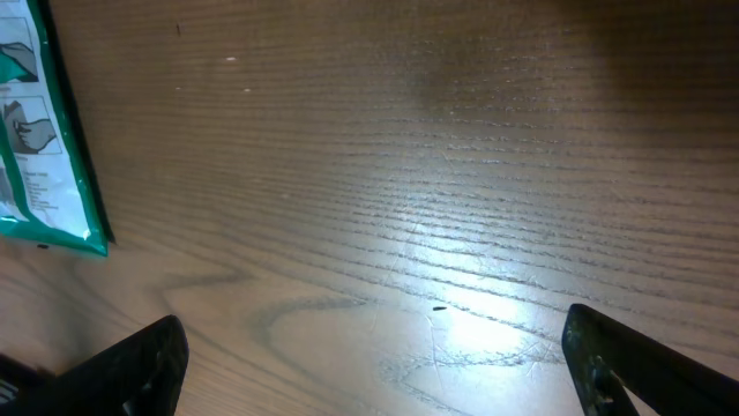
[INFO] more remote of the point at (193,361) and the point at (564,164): the point at (193,361)
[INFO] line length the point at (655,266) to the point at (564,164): 5 cm
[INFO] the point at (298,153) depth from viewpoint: 19 cm
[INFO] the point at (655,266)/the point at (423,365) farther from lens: the point at (423,365)
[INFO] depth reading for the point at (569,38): 13 cm
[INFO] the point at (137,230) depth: 27 cm
